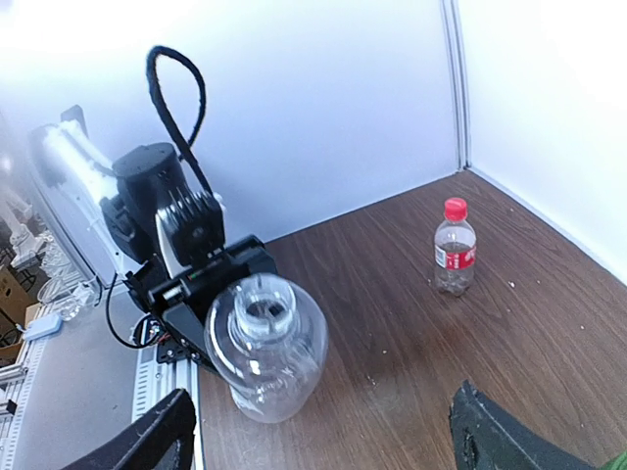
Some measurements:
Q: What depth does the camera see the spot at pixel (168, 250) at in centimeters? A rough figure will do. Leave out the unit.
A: 21
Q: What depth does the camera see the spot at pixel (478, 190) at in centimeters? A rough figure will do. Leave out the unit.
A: 70
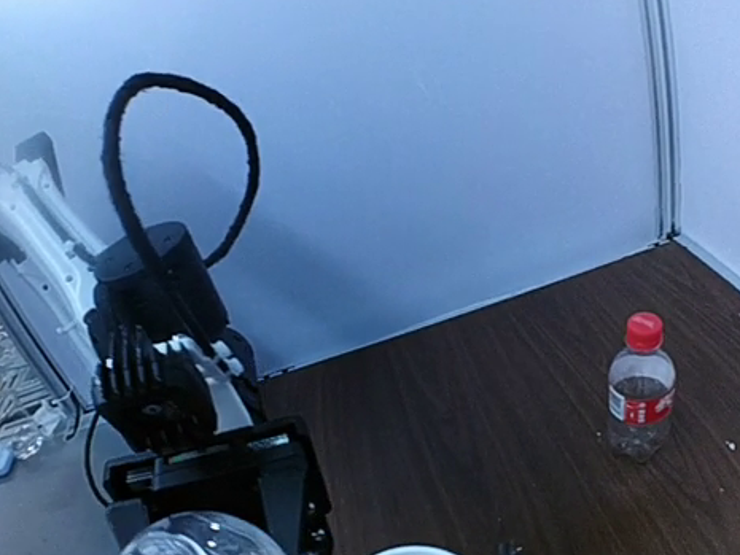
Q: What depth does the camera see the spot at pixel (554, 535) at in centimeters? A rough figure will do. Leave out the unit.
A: 43
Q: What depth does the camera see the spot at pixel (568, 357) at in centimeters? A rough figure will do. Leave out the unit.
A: 61
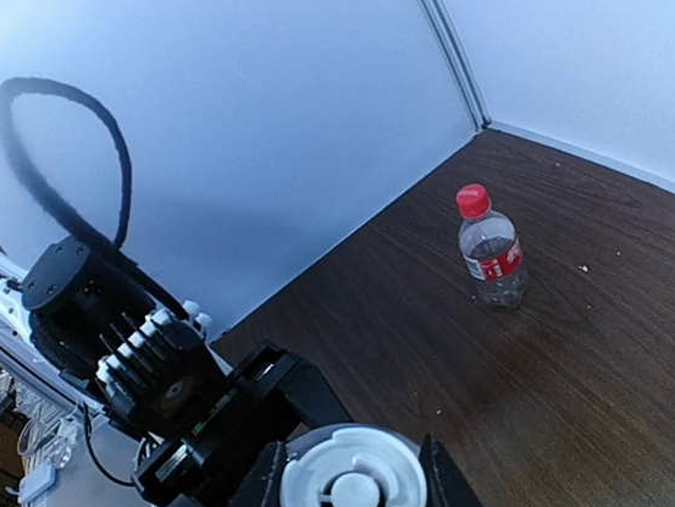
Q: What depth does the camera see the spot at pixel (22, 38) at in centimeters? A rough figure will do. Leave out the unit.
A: 42
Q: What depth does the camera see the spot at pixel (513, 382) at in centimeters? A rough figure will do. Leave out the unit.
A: 39
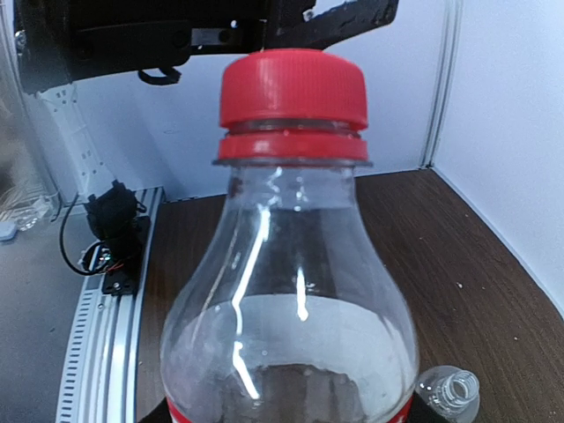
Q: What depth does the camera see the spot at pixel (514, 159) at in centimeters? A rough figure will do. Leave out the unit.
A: 49
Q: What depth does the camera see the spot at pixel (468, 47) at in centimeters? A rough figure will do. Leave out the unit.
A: 54
